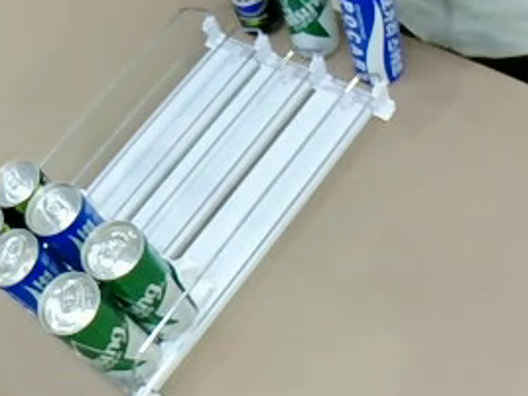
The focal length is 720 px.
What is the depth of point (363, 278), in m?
0.616
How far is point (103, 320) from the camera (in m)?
0.535
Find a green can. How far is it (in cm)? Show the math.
Pixel: (75, 314)
Edge pixels: (75, 348), (115, 308)
Size in the image = √((115 - 75)² + (348 - 308)²) = 57 px
True size ≈ 4.5 cm
Depth = focal length · true size / size in the image = 720 · 4.5 / 57 = 56.8 cm
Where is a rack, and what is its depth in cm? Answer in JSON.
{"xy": [239, 142], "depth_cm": 72.8}
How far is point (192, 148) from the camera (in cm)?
74.6
